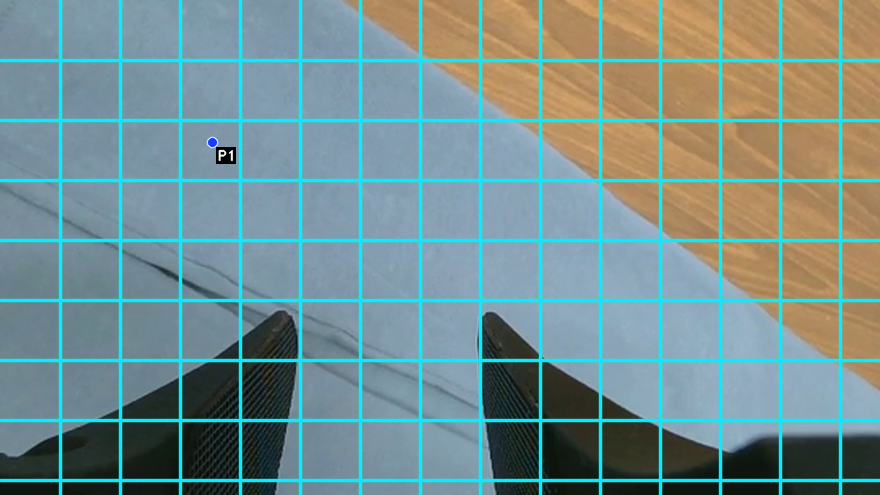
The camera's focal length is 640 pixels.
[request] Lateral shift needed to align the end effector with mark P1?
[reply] Left by 0.069 meters.
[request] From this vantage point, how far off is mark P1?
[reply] 0.242 meters.
